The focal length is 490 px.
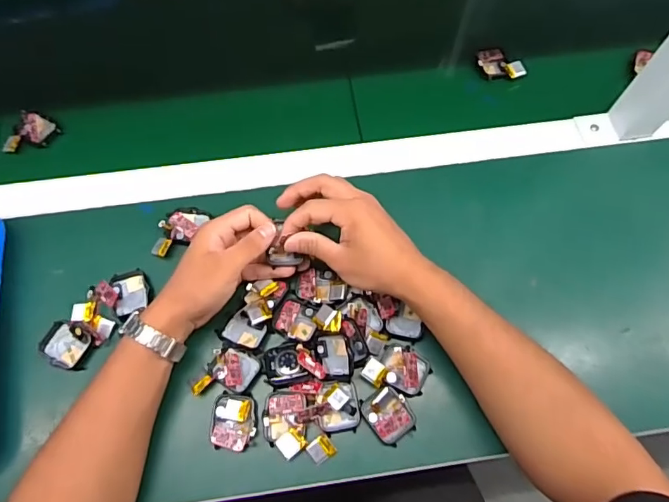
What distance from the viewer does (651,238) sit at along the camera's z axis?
1.702 ft

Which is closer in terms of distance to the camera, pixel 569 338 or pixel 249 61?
pixel 569 338

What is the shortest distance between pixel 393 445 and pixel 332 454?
0.178 ft

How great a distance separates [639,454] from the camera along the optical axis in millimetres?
363

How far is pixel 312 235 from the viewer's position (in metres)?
0.436

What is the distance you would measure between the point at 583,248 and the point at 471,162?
0.479 feet

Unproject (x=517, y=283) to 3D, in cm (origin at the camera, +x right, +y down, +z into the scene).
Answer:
(18.4, 3.3, 49.2)

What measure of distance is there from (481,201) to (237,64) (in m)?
0.897

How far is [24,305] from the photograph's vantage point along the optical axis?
1.553 ft

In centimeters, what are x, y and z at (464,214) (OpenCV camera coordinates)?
(13.9, -3.9, 52.0)

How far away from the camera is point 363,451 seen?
0.427m

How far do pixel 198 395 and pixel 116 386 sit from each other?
78 millimetres

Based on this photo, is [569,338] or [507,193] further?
[507,193]

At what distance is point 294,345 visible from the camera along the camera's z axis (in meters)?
0.458

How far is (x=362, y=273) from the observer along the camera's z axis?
41.5 cm

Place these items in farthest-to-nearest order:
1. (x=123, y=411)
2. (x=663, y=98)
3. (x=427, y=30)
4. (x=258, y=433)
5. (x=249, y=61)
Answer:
(x=249, y=61), (x=427, y=30), (x=663, y=98), (x=258, y=433), (x=123, y=411)

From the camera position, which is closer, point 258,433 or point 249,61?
point 258,433

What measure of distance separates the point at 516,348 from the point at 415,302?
8.6 centimetres

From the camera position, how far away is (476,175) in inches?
21.18

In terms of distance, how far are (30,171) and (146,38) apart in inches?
28.24

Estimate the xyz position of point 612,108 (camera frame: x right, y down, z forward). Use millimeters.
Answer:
(311, -160, 547)

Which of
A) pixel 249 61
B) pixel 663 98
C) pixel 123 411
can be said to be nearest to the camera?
pixel 123 411

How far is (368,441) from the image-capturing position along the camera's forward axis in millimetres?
431
